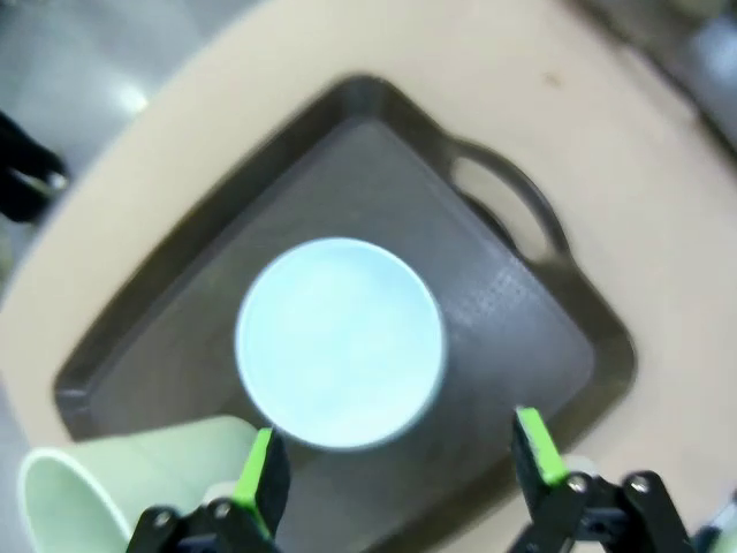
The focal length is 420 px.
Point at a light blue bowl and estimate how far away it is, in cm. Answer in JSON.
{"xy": [341, 334], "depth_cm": 21.8}
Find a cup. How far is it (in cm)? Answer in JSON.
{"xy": [85, 492], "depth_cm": 17.0}
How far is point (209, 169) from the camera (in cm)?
30.5
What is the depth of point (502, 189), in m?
0.265
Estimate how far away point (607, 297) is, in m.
0.245
